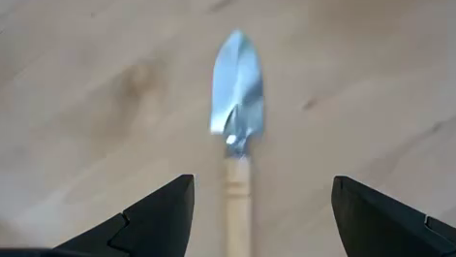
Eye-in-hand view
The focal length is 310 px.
In the left-right direction, the wooden-handled trowel at (236, 151) is displaced from the claw by 0.9 cm left.
